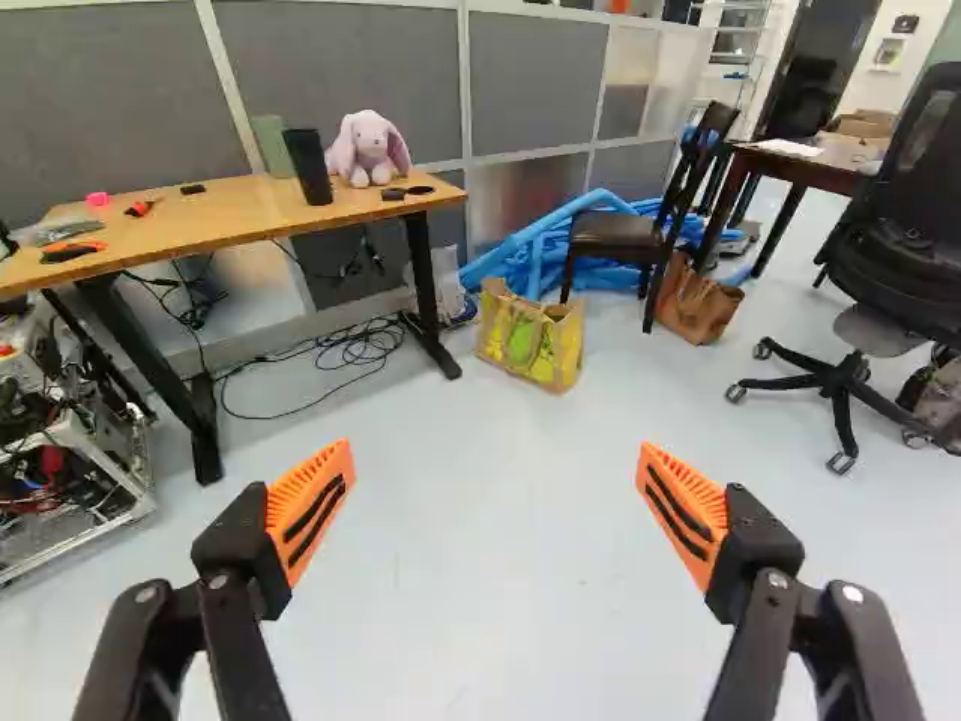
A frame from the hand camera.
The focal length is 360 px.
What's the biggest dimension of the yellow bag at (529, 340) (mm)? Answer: 467 mm
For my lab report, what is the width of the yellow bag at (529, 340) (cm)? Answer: 31.0 cm
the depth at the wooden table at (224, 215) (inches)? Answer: 35.9 in
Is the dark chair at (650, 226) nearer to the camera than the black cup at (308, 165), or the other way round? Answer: The black cup
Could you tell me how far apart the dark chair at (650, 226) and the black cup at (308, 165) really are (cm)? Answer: 143.1 cm
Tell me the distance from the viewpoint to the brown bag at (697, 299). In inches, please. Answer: 64.2 in
